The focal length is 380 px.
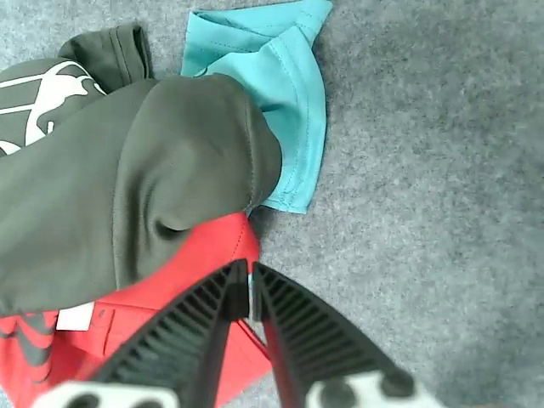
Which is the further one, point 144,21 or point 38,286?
point 144,21

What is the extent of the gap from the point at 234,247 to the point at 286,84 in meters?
0.093

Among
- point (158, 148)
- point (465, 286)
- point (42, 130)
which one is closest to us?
point (158, 148)

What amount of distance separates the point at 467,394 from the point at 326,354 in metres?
0.223

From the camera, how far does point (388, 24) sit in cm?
22.4

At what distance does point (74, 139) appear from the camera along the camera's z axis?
0.168 meters

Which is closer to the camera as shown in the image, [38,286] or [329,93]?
[38,286]

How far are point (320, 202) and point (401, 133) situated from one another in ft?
0.213

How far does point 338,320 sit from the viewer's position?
3.92 inches

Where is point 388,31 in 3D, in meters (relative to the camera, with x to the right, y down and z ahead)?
(0.069, -0.101, 0.224)

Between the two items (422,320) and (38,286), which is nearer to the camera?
(38,286)

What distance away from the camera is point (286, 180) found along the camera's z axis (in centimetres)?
23.6

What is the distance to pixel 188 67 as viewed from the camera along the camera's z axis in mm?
240

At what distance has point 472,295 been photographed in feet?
0.800

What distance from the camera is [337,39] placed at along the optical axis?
229 millimetres

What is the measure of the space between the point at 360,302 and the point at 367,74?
0.145 m

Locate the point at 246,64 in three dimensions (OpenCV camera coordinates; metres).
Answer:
(-0.013, -0.075, 0.204)

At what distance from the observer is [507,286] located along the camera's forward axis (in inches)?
9.45

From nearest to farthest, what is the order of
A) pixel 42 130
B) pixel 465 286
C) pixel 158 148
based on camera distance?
pixel 158 148
pixel 42 130
pixel 465 286

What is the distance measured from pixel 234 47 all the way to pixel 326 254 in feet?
0.464

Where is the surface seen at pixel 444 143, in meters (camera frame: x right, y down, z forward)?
(0.104, -0.037, 0.231)

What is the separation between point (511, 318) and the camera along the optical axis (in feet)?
0.797

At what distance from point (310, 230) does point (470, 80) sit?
129mm
